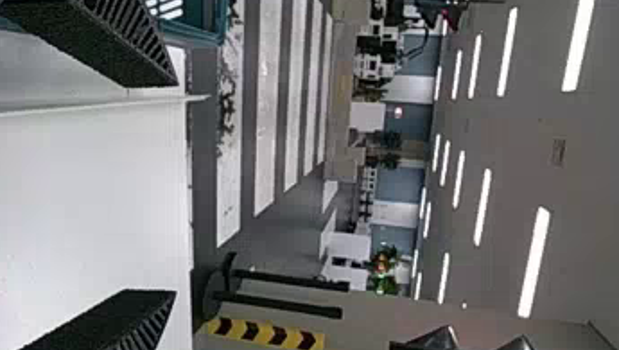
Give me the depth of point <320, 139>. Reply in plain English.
Depth: 6.09 m.
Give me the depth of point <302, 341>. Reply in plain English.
Depth: 2.45 m.
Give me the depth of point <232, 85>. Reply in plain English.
Depth: 2.64 m.
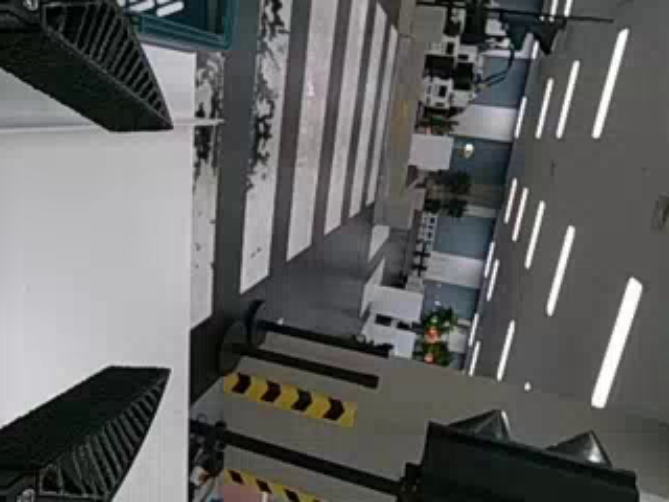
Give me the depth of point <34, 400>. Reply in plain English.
Depth: 0.44 m.
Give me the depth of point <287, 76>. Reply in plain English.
Depth: 2.73 m.
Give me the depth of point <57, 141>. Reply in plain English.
Depth: 0.41 m.
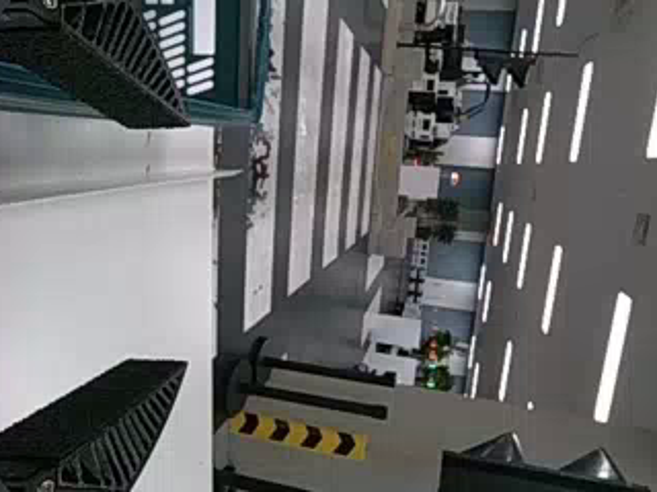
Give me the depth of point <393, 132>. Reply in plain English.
Depth: 7.02 m.
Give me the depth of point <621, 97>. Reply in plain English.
Depth: 4.39 m.
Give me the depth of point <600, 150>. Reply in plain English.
Depth: 4.78 m.
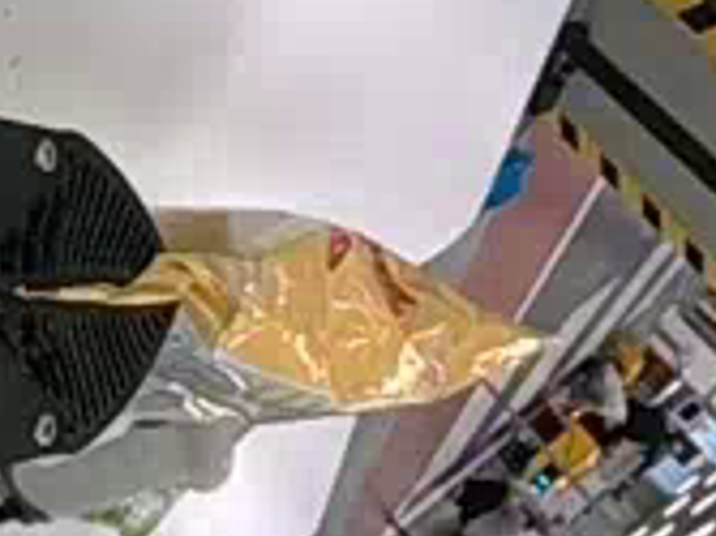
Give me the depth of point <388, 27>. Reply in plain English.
Depth: 0.52 m.
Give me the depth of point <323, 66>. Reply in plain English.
Depth: 0.51 m.
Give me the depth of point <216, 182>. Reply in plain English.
Depth: 0.53 m.
